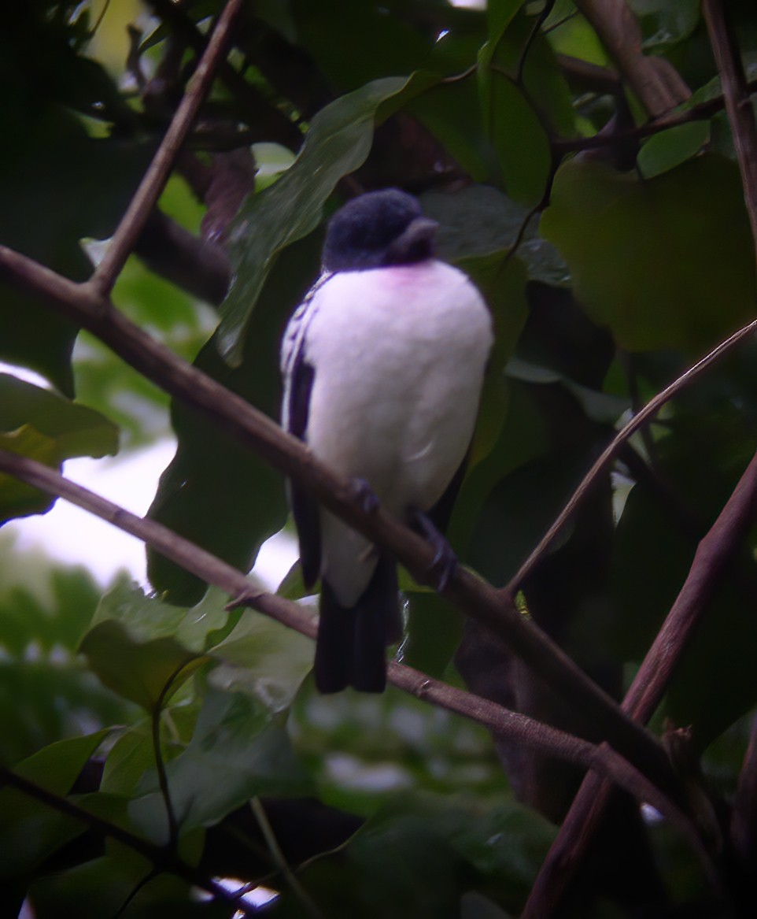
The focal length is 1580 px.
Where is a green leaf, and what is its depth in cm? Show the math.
Pixel: (219, 461)
Edges: (182, 604), (296, 242)
Size in pixels = sqrt((296 - 182)^2 + (604 - 242)^2) = 380 px
Real size ≈ 12.6 cm
Distance from the camera = focal length * real size / size in pixels = 1580 * 12.6 / 380 = 52.4 cm
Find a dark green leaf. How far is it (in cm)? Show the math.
Pixel: (297, 201)
Edges: (218, 345), (378, 80)
Size in pixels = sqrt((378 - 218)^2 + (345 - 80)^2) = 310 px
Real size ≈ 9.9 cm
Distance from the camera = focal length * real size / size in pixels = 1580 * 9.9 / 310 = 50.5 cm
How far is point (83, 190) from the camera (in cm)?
55.0
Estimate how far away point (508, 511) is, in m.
0.537
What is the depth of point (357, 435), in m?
0.539
